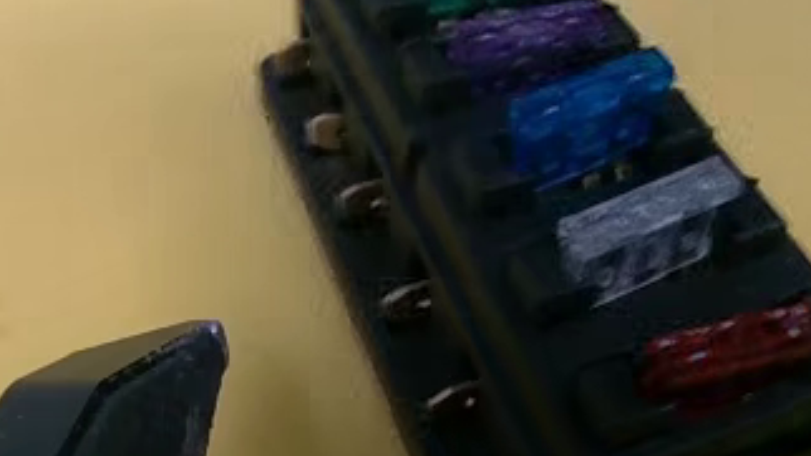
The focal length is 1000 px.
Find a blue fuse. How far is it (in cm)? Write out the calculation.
Pixel: (580, 124)
Opposite edges: (577, 76), (611, 162)
Size in the image = √((611 − 577)² + (162 − 76)²) = 92 px
True size ≈ 1.1 cm
Depth = focal length × true size / size in the image = 1000 × 1.1 / 92 = 12.0 cm
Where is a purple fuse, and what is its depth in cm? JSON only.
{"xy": [507, 49], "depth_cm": 12.5}
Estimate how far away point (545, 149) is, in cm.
11.5
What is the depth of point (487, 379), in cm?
10.7
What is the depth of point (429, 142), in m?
0.12
